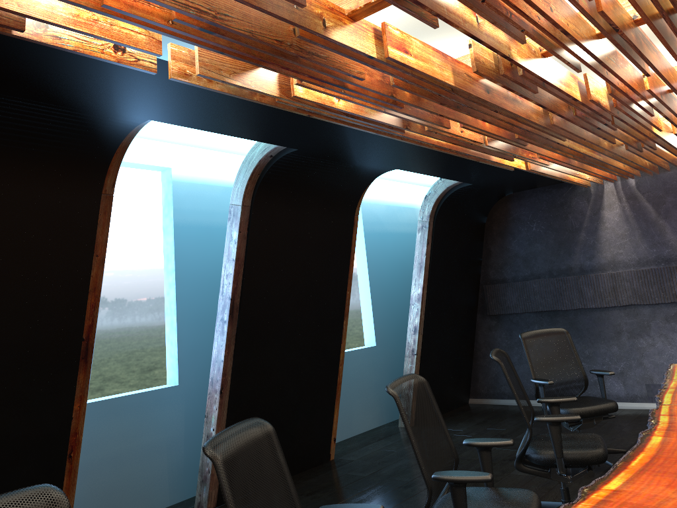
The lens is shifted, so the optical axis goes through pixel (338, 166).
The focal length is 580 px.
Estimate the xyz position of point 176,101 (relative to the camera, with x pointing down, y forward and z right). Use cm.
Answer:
(-42, 371, -104)

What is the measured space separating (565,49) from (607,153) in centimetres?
331

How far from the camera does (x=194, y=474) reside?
5683 mm

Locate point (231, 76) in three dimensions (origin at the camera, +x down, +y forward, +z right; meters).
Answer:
(-0.50, 3.20, -0.59)

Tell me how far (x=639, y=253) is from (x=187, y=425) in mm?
5963

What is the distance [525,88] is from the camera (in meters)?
3.79

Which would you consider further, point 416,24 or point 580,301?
point 580,301

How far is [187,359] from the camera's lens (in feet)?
19.4

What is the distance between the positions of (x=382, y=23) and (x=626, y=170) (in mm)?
5291

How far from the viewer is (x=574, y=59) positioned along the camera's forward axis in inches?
137

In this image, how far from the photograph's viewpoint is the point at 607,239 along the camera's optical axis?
7923 millimetres

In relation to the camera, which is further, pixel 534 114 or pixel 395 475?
pixel 395 475

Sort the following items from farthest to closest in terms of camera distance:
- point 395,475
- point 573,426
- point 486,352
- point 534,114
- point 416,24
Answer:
point 486,352 > point 395,475 > point 573,426 > point 534,114 > point 416,24

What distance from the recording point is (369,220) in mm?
8840

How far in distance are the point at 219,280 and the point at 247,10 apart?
4.33 metres

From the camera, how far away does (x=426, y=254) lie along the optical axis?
7831 millimetres

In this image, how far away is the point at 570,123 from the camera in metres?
5.02

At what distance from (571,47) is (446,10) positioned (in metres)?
0.94

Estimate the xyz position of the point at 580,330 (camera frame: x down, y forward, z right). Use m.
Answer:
(2.26, 8.02, 3.34)

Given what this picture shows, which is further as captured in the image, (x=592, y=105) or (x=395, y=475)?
(x=395, y=475)

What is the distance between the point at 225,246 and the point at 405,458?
307cm

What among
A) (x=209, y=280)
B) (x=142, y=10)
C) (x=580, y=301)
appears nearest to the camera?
(x=142, y=10)

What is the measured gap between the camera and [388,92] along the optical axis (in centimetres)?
363
